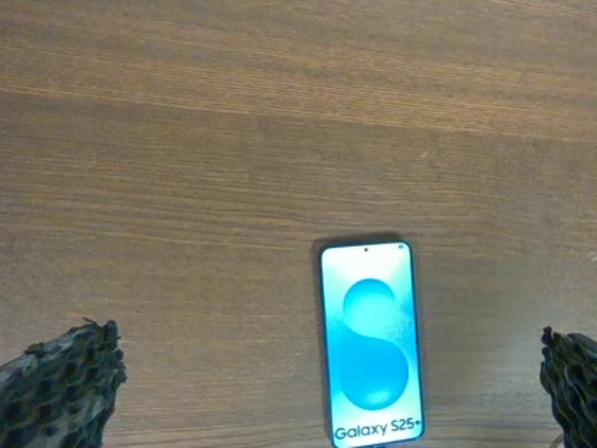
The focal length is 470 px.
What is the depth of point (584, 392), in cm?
9.0
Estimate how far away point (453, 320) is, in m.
0.392
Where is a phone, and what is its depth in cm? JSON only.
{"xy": [367, 268], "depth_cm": 37.0}
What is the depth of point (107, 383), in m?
0.096
